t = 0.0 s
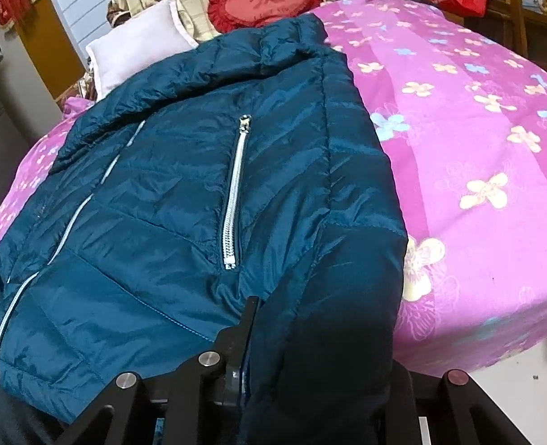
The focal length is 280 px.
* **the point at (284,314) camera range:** 9.6 cm
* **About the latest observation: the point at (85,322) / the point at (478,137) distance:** 31.6 cm
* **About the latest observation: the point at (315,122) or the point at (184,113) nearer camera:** The point at (315,122)
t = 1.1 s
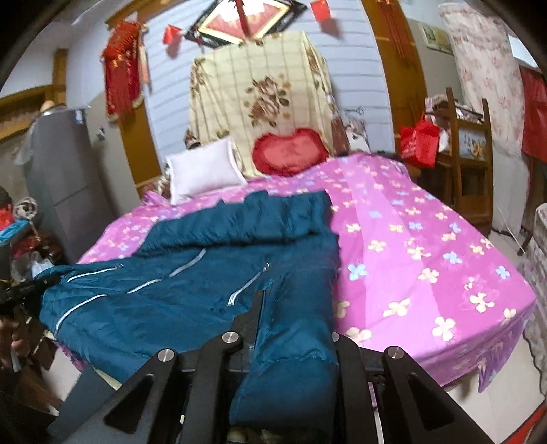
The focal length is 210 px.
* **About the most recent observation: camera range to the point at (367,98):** 108.1 cm
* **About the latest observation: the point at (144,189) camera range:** 119.7 cm
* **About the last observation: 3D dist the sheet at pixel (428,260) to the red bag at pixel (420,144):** 104.0 cm
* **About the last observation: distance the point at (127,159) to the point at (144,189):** 56.0 cm
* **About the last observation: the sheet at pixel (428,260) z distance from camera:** 31.4 cm
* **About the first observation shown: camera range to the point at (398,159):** 18.4 cm
